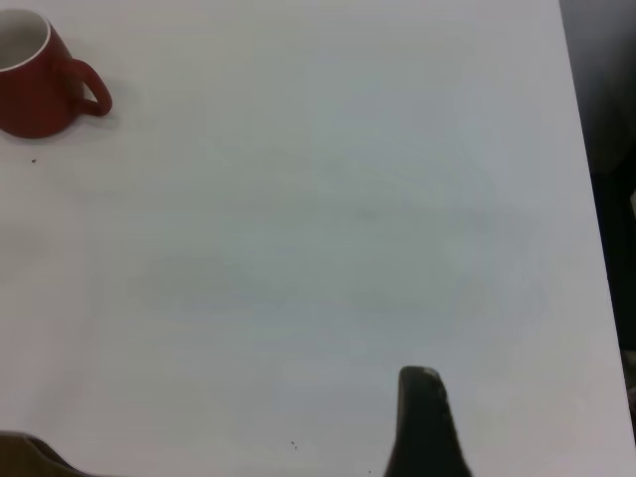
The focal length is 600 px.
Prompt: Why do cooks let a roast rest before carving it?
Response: So it keeps more of its juices.

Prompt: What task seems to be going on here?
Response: It's not clear, but the gripper may be about to reach for something on the table.

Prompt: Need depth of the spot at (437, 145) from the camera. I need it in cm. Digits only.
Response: 58.4

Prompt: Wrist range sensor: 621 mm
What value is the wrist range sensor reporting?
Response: 621 mm

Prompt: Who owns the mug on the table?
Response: The photo can't show that.

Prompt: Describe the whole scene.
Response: A mostly empty white tabletop fills the view, with a dark area beyond its right edge. A red mug with a pale inside sits in the top left corner, partly cut off. Dark shapes that look like parts of a gripper poke in along the bottom, and there are a few small dark specks on the table.

